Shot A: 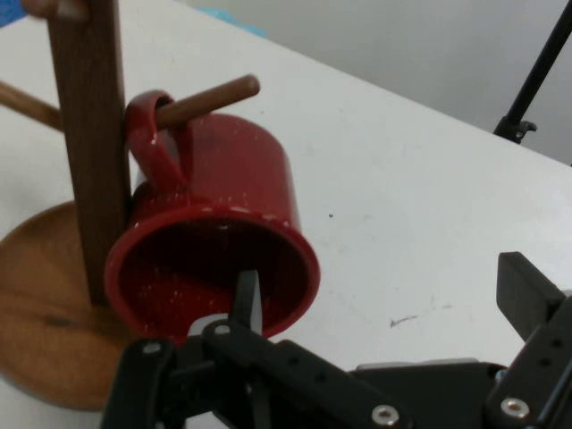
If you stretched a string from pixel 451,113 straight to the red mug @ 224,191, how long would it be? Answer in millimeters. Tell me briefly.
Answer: The distance is about 819 mm.
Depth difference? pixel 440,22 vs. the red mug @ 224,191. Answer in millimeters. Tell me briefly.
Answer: Roughly 631 mm.
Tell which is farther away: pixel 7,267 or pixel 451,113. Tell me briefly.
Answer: Pixel 451,113 is further.
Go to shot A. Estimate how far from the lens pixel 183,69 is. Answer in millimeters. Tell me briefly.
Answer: Somewhere near 516 mm.
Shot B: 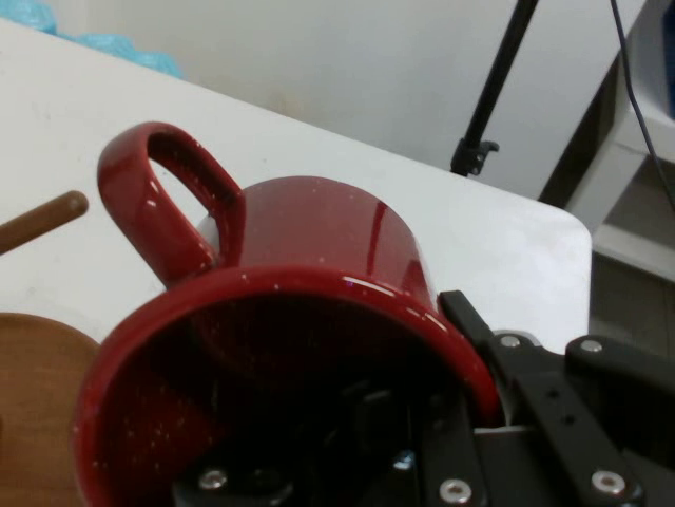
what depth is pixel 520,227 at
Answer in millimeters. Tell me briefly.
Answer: 527 mm from the camera.
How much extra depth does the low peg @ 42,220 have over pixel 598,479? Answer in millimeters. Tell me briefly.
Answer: 125 mm behind.
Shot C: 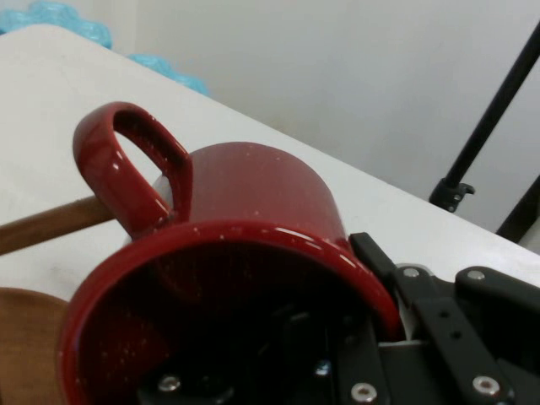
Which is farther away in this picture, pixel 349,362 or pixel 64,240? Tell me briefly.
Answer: My answer is pixel 64,240.
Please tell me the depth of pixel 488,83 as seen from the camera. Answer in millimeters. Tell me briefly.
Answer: Maybe 781 mm.
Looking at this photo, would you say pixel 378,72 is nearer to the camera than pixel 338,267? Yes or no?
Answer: no
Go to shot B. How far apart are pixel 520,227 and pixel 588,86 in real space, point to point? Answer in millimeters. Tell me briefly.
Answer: Close to 458 mm.
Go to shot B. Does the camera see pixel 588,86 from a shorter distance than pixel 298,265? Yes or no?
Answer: no
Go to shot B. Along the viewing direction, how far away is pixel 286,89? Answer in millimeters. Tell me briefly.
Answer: Close to 979 mm.
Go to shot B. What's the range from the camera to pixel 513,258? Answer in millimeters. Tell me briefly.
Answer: Estimated at 499 mm.
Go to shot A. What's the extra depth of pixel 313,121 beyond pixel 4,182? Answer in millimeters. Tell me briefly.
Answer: Around 120 mm, I think.
